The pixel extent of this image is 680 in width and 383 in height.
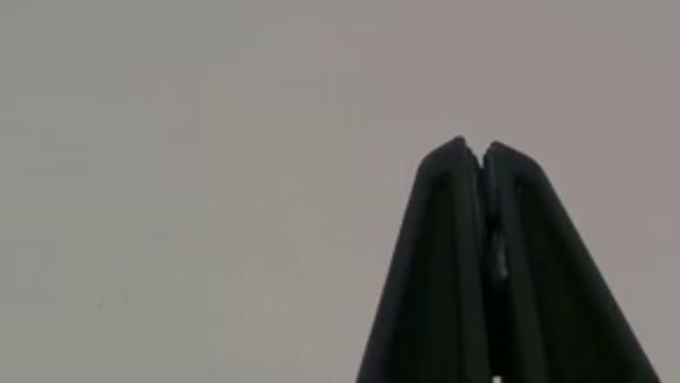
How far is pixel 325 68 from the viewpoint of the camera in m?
0.545

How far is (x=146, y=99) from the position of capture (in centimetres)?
53.5

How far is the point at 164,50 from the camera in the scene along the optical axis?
58.6 cm

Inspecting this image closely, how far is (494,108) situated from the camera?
489mm

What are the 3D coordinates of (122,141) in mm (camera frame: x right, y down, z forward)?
(-135, -32, 497)

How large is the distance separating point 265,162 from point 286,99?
0.226 ft

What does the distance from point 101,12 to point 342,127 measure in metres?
0.272

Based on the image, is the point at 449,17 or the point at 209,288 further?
the point at 449,17

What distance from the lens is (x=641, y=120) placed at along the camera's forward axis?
46.2cm

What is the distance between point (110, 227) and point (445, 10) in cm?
31.7

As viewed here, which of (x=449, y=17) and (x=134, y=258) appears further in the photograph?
(x=449, y=17)

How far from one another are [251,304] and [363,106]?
0.177m

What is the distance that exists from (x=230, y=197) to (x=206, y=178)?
0.025 meters

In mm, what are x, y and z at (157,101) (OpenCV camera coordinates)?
(-121, -61, 531)

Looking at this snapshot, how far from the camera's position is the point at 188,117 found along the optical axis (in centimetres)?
51.2

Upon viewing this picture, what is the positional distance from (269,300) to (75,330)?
92 mm

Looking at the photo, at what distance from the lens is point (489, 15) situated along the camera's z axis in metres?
0.592

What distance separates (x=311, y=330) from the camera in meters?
0.361

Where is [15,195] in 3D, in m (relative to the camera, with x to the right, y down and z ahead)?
(-0.187, 0.002, 0.464)

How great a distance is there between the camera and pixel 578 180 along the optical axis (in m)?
0.421
